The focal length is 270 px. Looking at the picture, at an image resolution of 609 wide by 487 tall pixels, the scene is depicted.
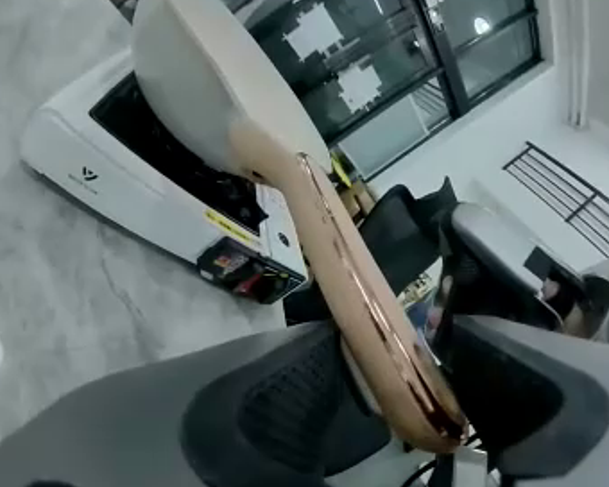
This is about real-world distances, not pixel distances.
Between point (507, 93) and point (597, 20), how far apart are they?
6.739 feet

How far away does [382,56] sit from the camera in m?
2.570

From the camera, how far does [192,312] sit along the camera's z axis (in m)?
0.294

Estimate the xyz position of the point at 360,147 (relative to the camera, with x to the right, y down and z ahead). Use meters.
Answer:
(0.712, -1.279, 3.429)

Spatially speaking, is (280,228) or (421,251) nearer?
(280,228)

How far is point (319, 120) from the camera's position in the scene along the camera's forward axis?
309.2cm

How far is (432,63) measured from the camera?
2.646 m

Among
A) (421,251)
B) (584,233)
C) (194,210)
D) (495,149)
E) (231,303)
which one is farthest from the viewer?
(495,149)

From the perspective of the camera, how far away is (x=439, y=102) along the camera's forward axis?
10.190 feet

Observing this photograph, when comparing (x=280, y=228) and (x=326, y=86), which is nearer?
(x=280, y=228)

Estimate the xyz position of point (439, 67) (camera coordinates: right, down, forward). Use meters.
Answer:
(1.608, -2.248, 2.659)

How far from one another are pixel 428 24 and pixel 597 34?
3050 millimetres

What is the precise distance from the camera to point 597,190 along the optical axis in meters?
2.367

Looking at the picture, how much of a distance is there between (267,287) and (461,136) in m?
3.886

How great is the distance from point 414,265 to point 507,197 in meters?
3.640

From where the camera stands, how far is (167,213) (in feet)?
0.844

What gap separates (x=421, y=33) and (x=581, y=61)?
2.691 metres

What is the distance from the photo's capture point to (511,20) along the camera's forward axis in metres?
2.189

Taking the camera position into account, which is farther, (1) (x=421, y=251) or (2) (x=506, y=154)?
(2) (x=506, y=154)

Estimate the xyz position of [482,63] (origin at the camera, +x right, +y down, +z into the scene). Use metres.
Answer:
(2.405, -2.558, 2.707)

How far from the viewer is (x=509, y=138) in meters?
3.249

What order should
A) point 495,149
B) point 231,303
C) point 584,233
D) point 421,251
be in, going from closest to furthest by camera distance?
point 231,303 < point 421,251 < point 584,233 < point 495,149

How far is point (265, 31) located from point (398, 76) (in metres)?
1.641
